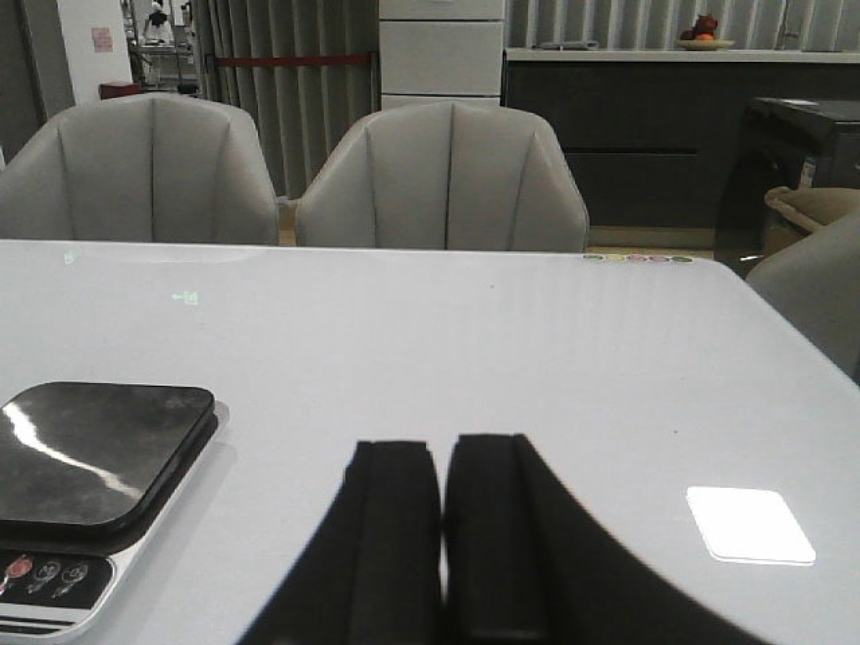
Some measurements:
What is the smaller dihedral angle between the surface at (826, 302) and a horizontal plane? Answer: 83 degrees
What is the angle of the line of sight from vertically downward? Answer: 66 degrees
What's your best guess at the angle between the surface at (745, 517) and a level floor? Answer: 1 degree
